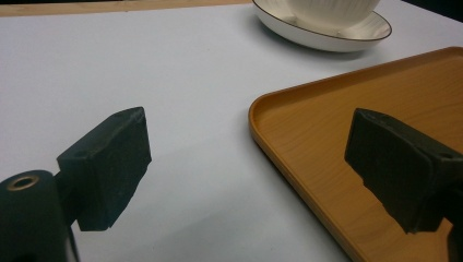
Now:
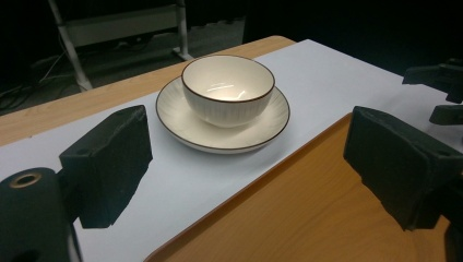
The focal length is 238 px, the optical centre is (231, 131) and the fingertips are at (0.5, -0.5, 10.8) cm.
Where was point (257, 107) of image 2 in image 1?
[368, 4]
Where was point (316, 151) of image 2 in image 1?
[415, 69]
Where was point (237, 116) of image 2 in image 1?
[346, 8]
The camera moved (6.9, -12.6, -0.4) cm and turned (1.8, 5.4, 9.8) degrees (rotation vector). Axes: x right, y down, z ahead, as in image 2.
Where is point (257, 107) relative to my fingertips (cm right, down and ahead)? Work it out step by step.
Same point in image 1: (368, 4)
Lens distortion: small
Corrected for the turn = (368, 4) rotated by (-1.8, -5.4, -9.8) degrees = (317, 0)
Parallax in y = 0 - 107 = -107 px
Pixels from centre = 0 - 131 = -131 px
Depth = (focal length * move down - pixels from centre * move ahead) / parallax = (238 * (-12.6) - (-131) * (-0.4)) / (-107) = (-2998.8 - 52.4) / (-107) = -3051.2 / (-107) = 28.5 cm
Right of the camera = (x - centre x) * depth / focal length = (257 - 231) * 28.5 / 238 = 3.1 cm
Down from the camera = (y - centre y) * depth / focal length = (107 - 131) * 28.5 / 238 = -2.9 cm
Offset = (right, down, depth) - fingertips = (3.1, -2.9, 28.5) - (0.5, -0.5, 10.8) = (2.6, -2.4, 17.7) cm
Would closing now pinch that exact spot? no
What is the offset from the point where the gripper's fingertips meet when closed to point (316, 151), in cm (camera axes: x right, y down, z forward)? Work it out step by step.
Same point in image 1: (415, 69)
Lens distortion: small
Corrected for the turn = (415, 69) rotated by (-1.8, -5.4, -9.8) degrees = (369, 54)
Parallax in y = 54 - 151 = -97 px
Pixels from centre = 54 - 131 = -77 px
Depth = (focal length * move down - pixels from centre * move ahead) / parallax = (238 * (-12.6) - (-77) * (-0.4)) / (-97) = (-2998.8 - 30.8) / (-97) = -3029.6 / (-97) = 31.2 cm
Right of the camera = (x - centre x) * depth / focal length = (316 - 231) * 31.2 / 238 = 11.1 cm
Down from the camera = (y - centre y) * depth / focal length = (151 - 131) * 31.2 / 238 = 2.6 cm
Offset = (right, down, depth) - fingertips = (11.1, 2.6, 31.2) - (0.5, -0.5, 10.8) = (10.6, 3.1, 20.4) cm
Would closing now pinch that exact spot? no
